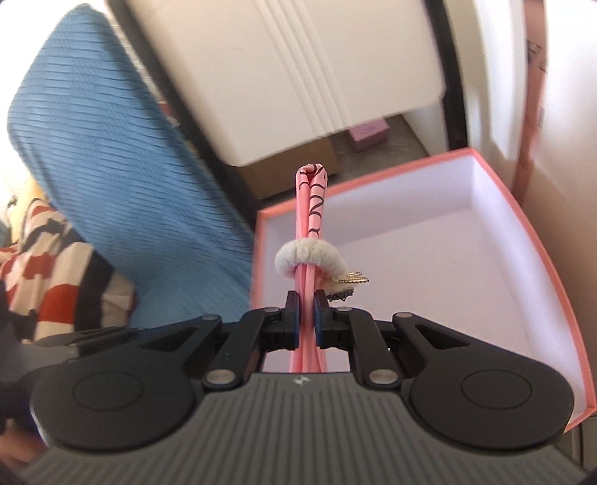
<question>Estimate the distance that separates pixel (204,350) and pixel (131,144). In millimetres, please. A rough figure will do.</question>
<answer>354 mm</answer>
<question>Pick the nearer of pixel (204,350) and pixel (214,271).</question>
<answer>pixel (204,350)</answer>
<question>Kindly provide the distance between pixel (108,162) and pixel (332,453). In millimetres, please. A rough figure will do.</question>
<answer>437 mm</answer>
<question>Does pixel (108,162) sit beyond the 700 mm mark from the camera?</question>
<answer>no</answer>
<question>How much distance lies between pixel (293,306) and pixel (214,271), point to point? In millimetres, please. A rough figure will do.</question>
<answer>402 mm</answer>
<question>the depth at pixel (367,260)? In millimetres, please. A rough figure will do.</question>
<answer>394 mm</answer>
